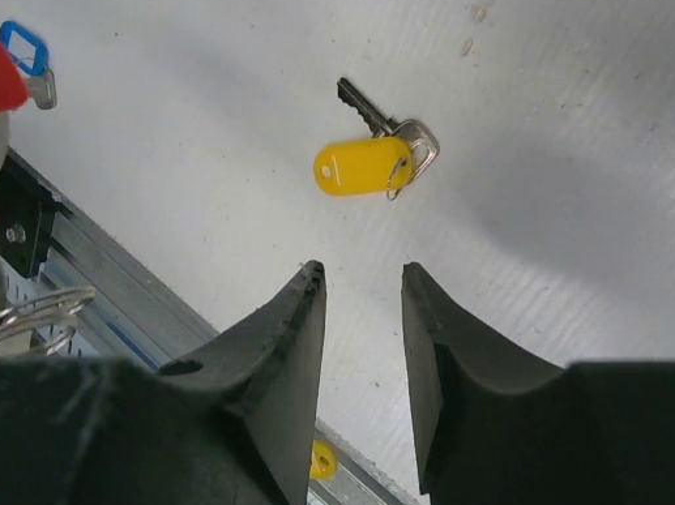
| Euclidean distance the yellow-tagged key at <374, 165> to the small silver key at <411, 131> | 20mm |
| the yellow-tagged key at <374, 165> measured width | 21mm |
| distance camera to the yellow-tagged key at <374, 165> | 207mm |
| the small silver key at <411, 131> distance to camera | 203mm |
